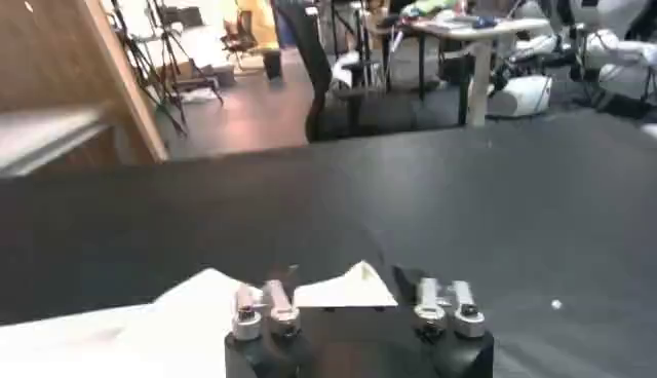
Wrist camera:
Along the camera's viewing axis, point (629, 204) is 12.3 inches out.
The range from the camera to point (621, 65) is 48.7 inches.
By my estimate, point (296, 182) is 17.6 inches from the camera.
Relative to the camera, point (119, 277) sits at a depth of 12.8 inches.
Point (152, 190) has a depth from the camera of 19.3 inches.
Measured from the camera, point (68, 355) is 9.8 inches away.
